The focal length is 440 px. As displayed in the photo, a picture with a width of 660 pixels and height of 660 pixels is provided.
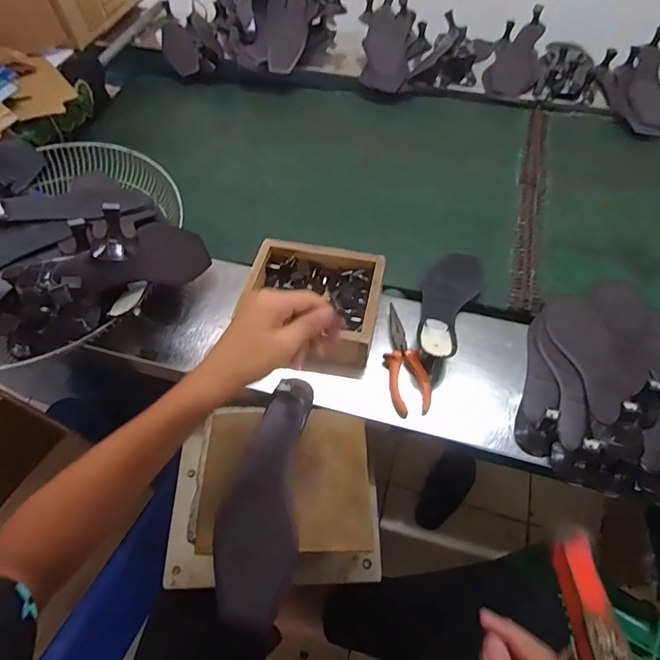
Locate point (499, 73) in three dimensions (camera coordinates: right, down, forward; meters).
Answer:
(0.374, -0.566, 0.966)

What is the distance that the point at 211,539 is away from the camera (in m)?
0.460

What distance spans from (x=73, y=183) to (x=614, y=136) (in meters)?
1.039

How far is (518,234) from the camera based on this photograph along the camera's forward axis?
740 mm

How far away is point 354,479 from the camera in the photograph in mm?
491

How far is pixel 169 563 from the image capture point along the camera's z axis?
580mm

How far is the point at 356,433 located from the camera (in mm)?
522

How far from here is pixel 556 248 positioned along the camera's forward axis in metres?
0.743

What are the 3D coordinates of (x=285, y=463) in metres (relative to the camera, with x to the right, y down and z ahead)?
(-0.050, 0.148, 0.489)

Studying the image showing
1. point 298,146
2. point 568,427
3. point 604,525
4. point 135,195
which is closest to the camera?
point 568,427

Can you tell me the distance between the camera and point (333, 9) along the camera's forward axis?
3.396 feet

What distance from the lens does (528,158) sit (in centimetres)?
83.4

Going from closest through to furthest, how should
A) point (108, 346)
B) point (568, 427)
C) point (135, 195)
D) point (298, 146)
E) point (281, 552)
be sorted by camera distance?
point (281, 552)
point (568, 427)
point (108, 346)
point (135, 195)
point (298, 146)

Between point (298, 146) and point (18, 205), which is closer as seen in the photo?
point (18, 205)

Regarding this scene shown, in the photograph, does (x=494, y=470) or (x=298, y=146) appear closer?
(x=298, y=146)

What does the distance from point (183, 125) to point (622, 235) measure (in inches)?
36.52

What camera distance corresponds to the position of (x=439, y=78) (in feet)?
3.089

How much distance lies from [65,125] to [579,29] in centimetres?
175.0

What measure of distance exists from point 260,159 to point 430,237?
1.429 feet

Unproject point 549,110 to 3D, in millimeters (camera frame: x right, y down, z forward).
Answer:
(462, -464, 925)

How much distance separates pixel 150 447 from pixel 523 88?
3.310 feet

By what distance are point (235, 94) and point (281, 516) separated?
38.09 inches

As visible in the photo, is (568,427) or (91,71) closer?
(568,427)
